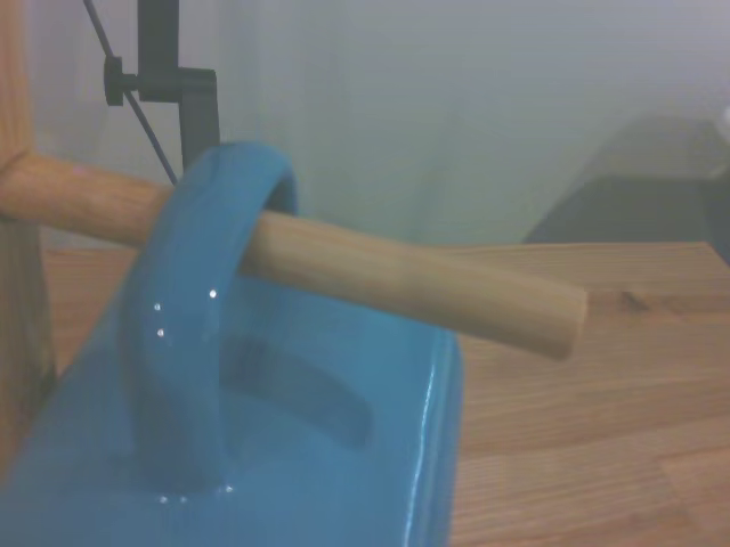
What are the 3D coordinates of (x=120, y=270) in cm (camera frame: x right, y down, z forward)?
(-13.7, -0.4, 39.9)

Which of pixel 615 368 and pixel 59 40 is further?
pixel 59 40

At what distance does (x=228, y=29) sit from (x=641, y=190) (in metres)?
0.581

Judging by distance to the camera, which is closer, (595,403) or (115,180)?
(115,180)

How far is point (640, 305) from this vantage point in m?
0.485

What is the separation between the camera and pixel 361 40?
66.1 cm

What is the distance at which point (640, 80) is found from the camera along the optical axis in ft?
2.589

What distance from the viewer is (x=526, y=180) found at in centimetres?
85.5

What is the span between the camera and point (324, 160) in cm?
75.0

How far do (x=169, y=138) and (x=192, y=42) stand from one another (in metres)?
0.096

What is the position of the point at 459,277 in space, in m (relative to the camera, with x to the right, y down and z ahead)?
(0.012, 0.000, 0.088)

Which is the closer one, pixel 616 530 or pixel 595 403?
pixel 616 530

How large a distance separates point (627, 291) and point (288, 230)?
448mm

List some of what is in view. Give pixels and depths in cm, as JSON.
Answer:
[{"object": "peg", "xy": [399, 275], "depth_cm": 8.8}]

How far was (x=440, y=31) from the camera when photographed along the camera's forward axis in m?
0.675

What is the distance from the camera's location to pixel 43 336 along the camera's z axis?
12.6 centimetres

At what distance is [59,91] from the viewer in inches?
24.48

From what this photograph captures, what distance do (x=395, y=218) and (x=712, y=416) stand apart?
47.6 cm
